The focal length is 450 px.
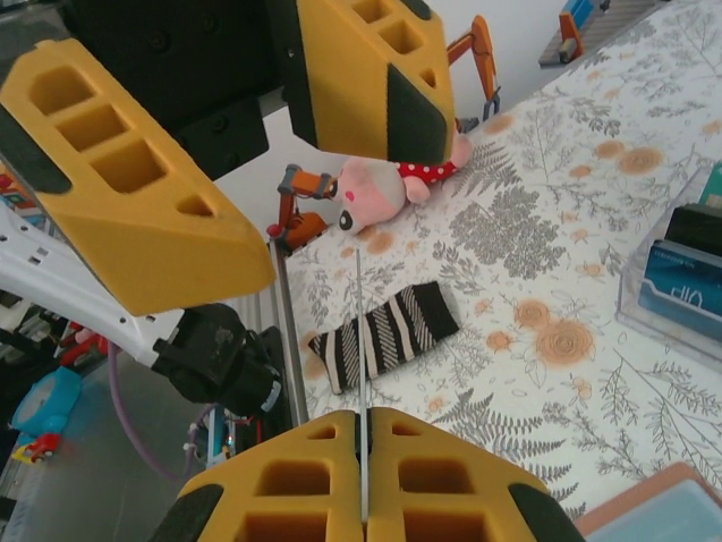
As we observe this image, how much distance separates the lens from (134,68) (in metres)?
0.12

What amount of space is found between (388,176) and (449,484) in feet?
1.76

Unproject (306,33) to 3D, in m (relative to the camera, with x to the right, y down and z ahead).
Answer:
(-0.016, -0.070, 0.132)

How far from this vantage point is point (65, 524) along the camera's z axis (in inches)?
22.81

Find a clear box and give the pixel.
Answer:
(678, 284)

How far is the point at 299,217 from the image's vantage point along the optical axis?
0.76m

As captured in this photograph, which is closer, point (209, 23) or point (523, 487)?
point (523, 487)

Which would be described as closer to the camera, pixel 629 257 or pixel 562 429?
pixel 562 429

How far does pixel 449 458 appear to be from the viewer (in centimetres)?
7.1

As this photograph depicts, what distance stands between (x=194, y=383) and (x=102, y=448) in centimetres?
34.1

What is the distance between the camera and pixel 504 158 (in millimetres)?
574

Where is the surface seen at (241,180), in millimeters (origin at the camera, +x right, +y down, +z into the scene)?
(-185, -140, 694)

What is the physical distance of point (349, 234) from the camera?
0.65 meters

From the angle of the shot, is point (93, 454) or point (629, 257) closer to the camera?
point (629, 257)

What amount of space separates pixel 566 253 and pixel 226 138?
0.37 m

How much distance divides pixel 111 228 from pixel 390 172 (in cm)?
52.6

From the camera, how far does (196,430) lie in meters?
0.55

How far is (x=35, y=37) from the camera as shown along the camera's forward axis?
0.10 metres
